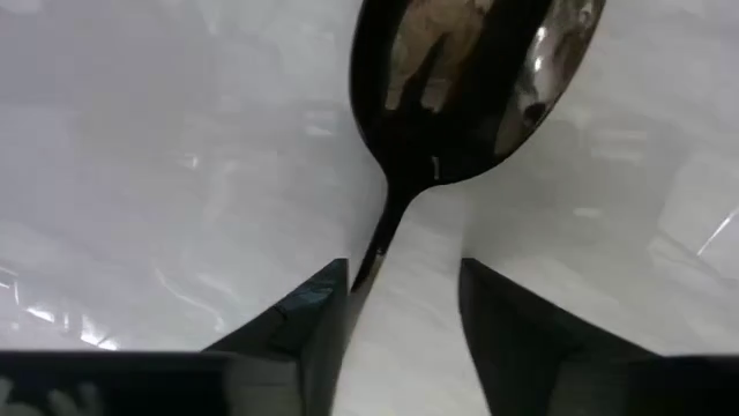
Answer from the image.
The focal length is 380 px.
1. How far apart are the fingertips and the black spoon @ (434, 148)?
0.042 meters
